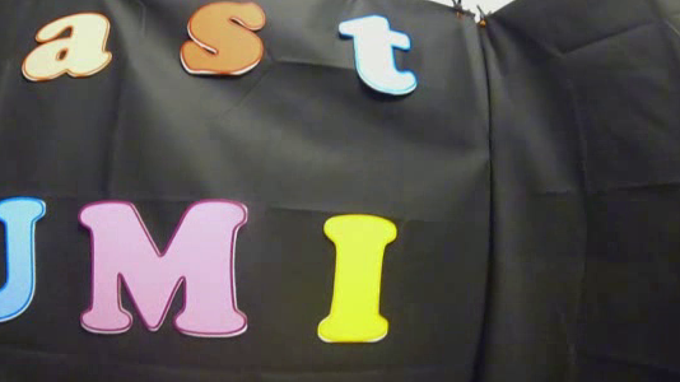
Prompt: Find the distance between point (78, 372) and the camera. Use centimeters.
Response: 66.3

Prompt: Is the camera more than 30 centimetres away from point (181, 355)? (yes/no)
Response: Yes

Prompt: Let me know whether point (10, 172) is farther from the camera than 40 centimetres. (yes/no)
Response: Yes

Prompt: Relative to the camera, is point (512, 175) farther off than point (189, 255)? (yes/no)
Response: Yes

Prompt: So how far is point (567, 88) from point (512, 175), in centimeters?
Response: 29.9

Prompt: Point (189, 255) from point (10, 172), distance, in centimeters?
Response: 47.3

